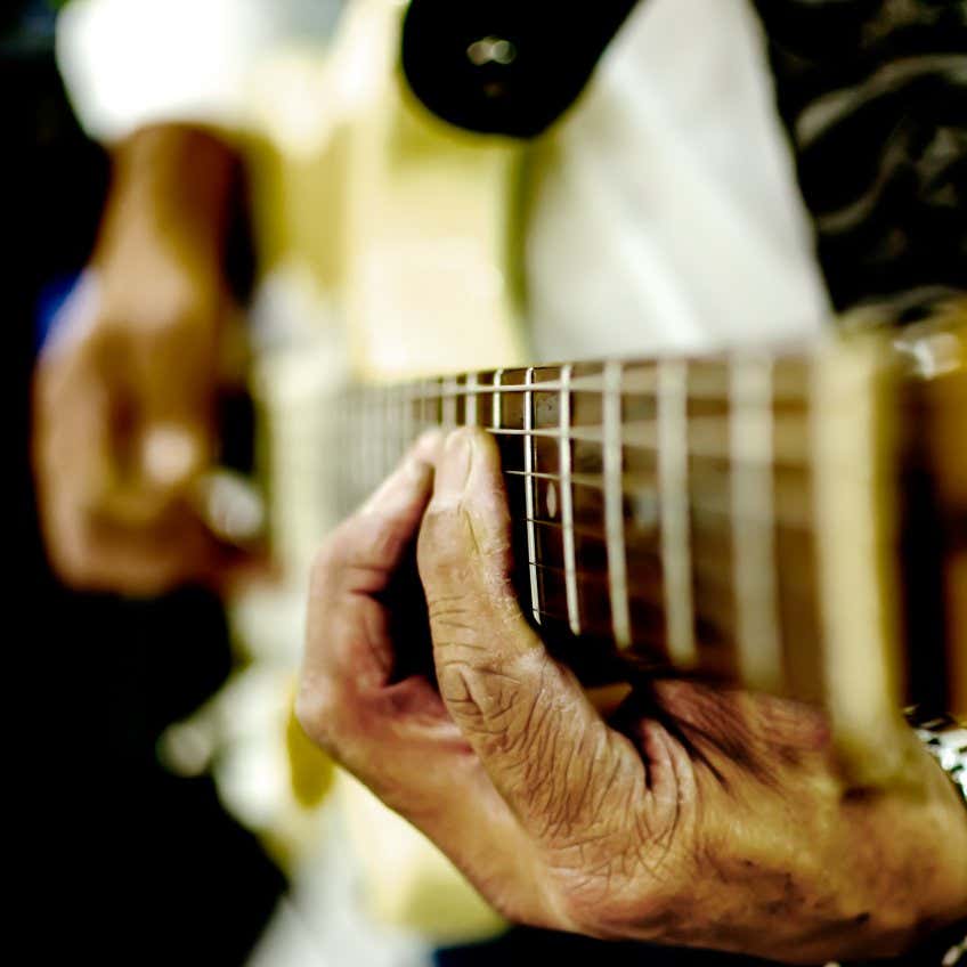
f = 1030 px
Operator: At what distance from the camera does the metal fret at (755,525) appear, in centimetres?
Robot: 13.2 centimetres.
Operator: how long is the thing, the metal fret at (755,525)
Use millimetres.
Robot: 43 millimetres.
